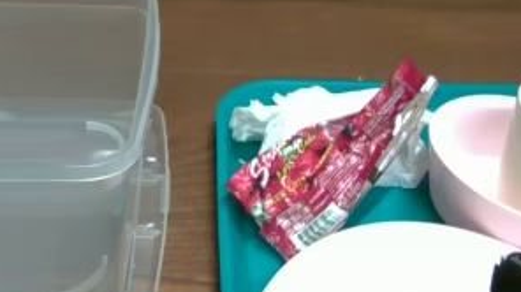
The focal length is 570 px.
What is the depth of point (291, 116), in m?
0.353
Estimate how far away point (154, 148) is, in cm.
38.3
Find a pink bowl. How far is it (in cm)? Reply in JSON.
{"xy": [469, 127], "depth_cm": 36.1}
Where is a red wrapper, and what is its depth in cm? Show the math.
Position in the image: (300, 187)
Edges: (321, 123), (366, 193)
Span in pixels = √((366 − 321)² + (193 − 123)²) = 83 px
Real span ≈ 4.7 cm
Depth = focal length × real span / span in pixels = 570 × 4.7 / 83 = 32.3 cm
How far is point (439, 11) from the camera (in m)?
0.611
